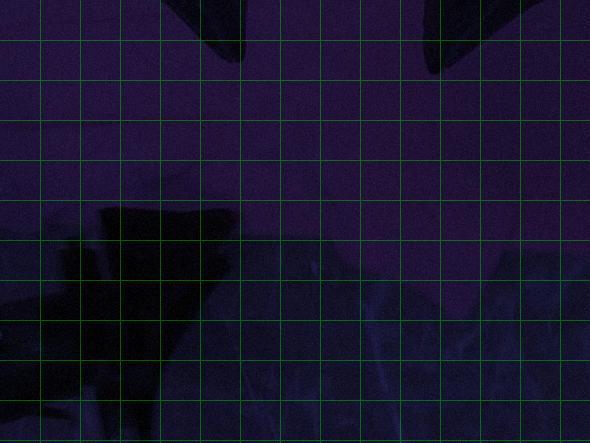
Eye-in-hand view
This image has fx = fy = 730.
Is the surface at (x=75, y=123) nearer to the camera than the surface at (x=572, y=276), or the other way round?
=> the surface at (x=572, y=276)
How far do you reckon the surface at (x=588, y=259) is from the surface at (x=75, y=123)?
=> approx. 35.2 cm
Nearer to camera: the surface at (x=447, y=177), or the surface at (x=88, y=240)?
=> the surface at (x=447, y=177)
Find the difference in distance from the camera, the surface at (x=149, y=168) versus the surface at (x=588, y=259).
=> approx. 13.3 cm
